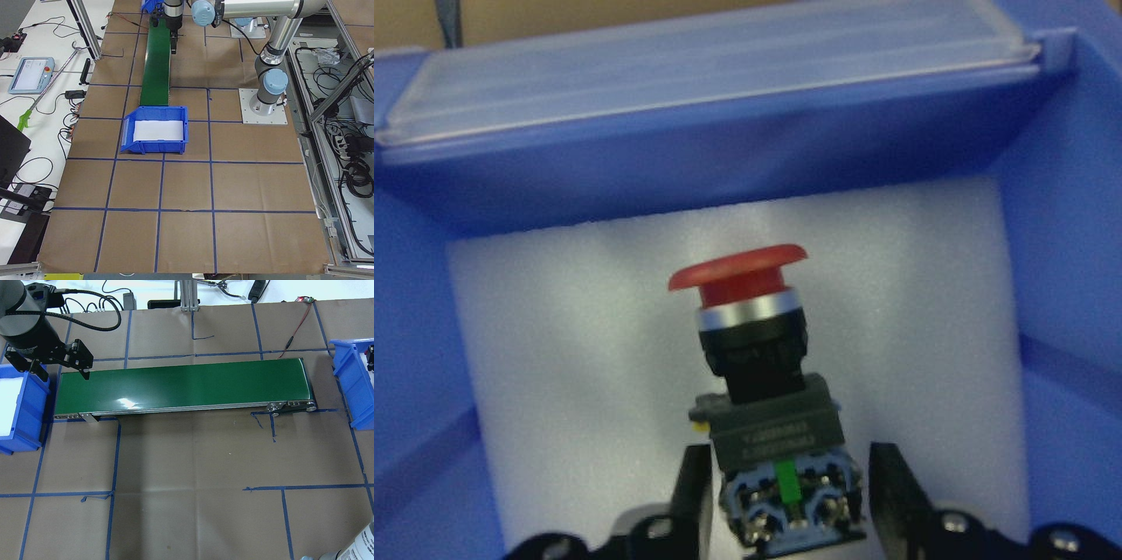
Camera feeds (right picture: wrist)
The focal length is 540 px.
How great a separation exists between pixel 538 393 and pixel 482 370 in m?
0.02

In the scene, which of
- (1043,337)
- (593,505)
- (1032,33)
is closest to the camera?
(1032,33)

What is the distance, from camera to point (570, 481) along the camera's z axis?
0.585 feet

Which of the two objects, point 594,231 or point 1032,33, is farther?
point 594,231

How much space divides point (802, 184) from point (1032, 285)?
7.4 cm

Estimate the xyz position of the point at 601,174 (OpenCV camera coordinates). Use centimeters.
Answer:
(-4.0, -2.8, 14.6)

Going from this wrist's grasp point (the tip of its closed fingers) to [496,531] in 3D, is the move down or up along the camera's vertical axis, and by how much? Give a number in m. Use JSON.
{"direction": "down", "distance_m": 0.023}

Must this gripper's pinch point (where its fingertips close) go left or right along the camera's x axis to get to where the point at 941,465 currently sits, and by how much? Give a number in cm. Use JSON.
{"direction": "right", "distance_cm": 5.1}

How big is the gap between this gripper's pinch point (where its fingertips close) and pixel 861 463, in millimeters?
31

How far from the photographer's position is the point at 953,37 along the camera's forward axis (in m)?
0.13

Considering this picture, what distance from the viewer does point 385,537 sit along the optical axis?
126mm

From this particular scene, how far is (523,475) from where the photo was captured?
177mm

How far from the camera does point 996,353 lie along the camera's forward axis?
0.17m

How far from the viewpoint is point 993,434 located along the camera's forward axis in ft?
0.58

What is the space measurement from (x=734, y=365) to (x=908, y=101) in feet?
0.26

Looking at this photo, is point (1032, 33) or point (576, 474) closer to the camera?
point (1032, 33)

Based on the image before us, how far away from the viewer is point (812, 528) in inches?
5.33

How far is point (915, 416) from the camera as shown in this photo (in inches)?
6.96

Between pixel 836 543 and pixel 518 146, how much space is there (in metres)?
0.12

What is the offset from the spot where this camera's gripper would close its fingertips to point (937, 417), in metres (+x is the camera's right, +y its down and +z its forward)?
(0.049, -0.013, 0.017)

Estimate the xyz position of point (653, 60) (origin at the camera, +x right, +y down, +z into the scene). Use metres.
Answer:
(-0.024, -0.056, 0.138)

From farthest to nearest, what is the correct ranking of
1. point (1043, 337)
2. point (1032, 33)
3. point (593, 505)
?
1. point (593, 505)
2. point (1043, 337)
3. point (1032, 33)

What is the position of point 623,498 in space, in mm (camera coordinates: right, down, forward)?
(-42, 72, 180)

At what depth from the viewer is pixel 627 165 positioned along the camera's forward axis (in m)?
0.14

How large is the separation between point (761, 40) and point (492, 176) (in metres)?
0.08

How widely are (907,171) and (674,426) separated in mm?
109
